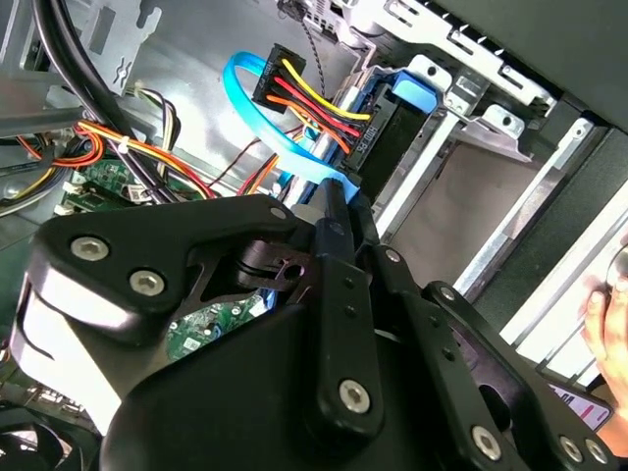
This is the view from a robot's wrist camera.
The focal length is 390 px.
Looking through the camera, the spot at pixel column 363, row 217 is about 14.2 centimetres away.
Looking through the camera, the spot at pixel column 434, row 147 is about 15.7 centimetres away.
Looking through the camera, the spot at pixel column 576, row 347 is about 37.5 centimetres away.
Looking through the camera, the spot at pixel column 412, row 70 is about 14.3 centimetres away.
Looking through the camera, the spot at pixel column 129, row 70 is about 23.1 centimetres away.
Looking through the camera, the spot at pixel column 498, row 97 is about 14.6 centimetres away.
